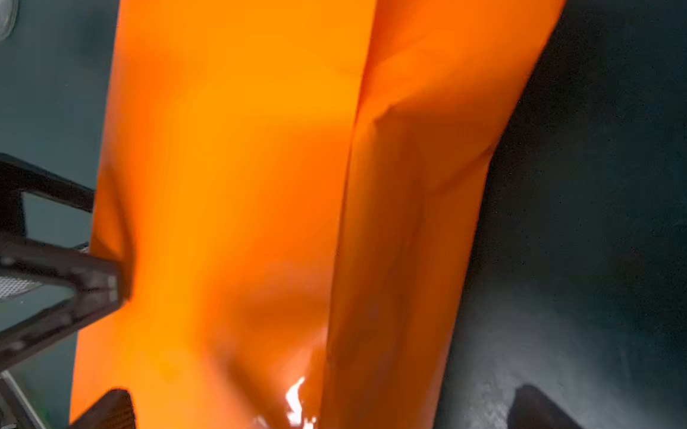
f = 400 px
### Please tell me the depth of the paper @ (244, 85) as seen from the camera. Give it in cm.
9.3 cm.

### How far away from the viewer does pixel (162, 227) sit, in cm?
12.1 cm.

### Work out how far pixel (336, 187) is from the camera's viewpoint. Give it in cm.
8.0 cm.

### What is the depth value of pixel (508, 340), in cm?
14.7 cm.

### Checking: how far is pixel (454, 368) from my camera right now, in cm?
15.8 cm.

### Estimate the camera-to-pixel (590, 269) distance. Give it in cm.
13.4 cm.

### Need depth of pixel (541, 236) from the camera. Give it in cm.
14.1 cm.

